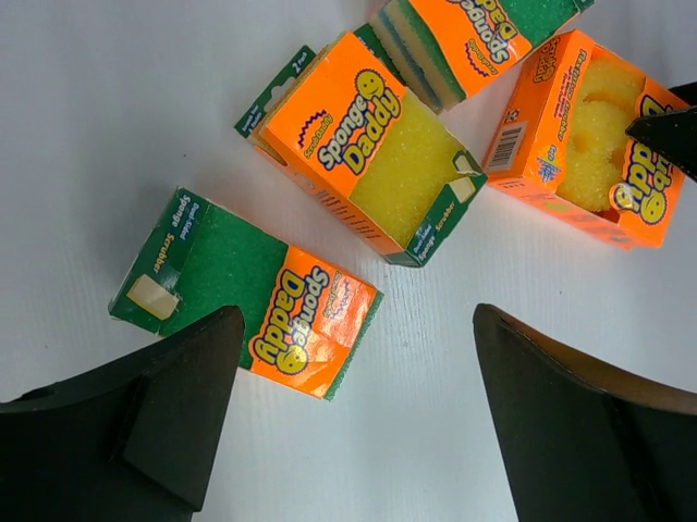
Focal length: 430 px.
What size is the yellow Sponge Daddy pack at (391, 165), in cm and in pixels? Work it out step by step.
Real span ≈ 13.8 cm
Endpoints: (282, 70), (455, 222)
Apparent span = √((455 − 282)² + (222 − 70)²) = 230 px
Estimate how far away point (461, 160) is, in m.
0.24
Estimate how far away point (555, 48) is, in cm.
27.1
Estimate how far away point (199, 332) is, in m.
0.12
